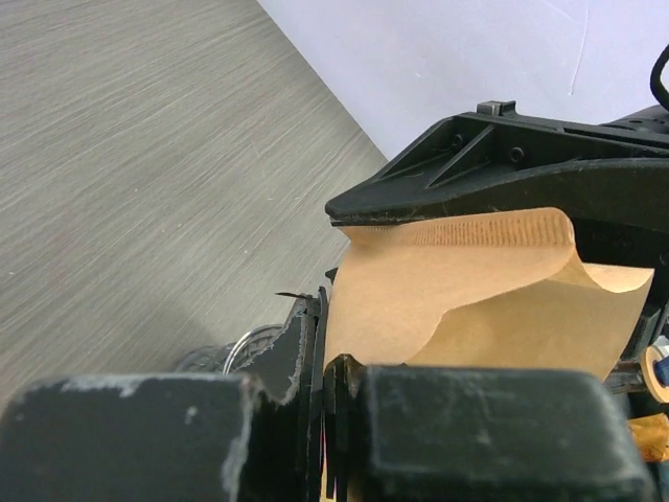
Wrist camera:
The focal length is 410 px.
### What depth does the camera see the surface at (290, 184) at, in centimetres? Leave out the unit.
63.4

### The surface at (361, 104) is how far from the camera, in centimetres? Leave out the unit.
78.9

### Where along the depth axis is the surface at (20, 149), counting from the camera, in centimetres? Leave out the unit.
42.9

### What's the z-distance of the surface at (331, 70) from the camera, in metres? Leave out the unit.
0.775

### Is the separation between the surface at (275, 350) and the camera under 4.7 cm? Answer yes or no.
no

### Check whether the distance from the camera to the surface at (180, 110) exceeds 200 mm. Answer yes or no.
yes

